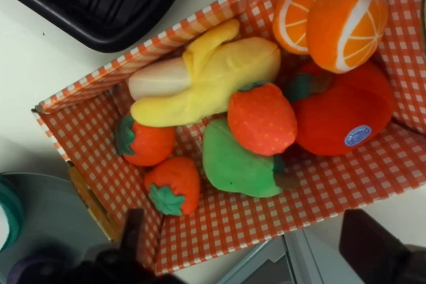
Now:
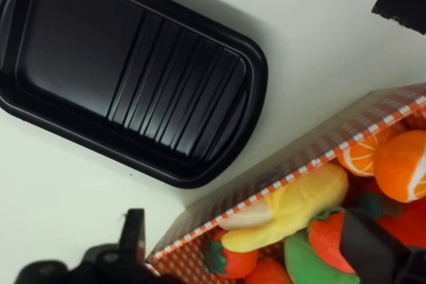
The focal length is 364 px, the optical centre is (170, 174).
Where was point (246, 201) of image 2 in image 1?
[154, 38]
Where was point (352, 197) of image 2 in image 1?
[282, 81]
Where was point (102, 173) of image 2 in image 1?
[10, 28]
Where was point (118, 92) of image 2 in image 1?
out of view
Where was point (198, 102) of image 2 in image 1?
out of view
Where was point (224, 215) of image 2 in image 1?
[128, 55]
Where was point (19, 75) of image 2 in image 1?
out of view
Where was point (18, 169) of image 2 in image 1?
out of view
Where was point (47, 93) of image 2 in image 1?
out of view
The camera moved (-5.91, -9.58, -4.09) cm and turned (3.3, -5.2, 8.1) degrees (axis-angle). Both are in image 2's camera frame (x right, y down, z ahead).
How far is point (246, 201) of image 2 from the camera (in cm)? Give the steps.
In image 1: (154, 38)
Lens distortion: small
With the camera's turn undone = (154, 38) rotated by (-3.3, 5.2, -8.1) degrees = (170, 63)
Disparity in y = 63 - 201 = -138 px
Pixels from centre = 63 - 174 = -111 px
Depth = (focal length · move down - pixels from centre · move ahead) / disparity = (364 · (-9.58) - (-111) · (-4.09)) / (-138) = (-3487.12 - 453.99) / (-138) = -3941.11 / (-138) = 28.6 cm
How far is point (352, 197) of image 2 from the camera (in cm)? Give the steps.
In image 1: (282, 81)
Lens distortion: small
With the camera's turn undone = (282, 81) rotated by (-3.3, 5.2, -8.1) degrees = (304, 83)
Disparity in y = 83 - 197 = -114 px
Pixels from centre = 83 - 174 = -91 px
Depth = (focal length · move down - pixels from centre · move ahead) / disparity = (364 · (-9.58) - (-91) · (-4.09)) / (-114) = (-3487.12 - 372.19) / (-114) = -3859.31 / (-114) = 33.9 cm
